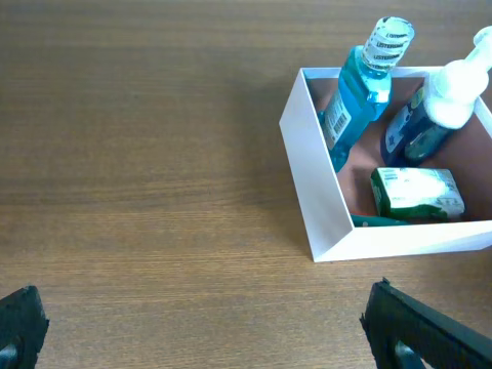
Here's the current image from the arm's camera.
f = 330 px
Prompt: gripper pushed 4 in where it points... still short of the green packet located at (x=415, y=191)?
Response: Yes

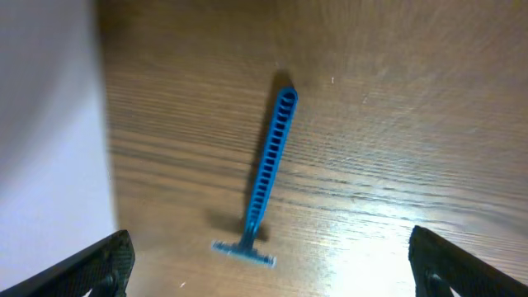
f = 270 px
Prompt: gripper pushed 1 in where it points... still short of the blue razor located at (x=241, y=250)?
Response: Yes

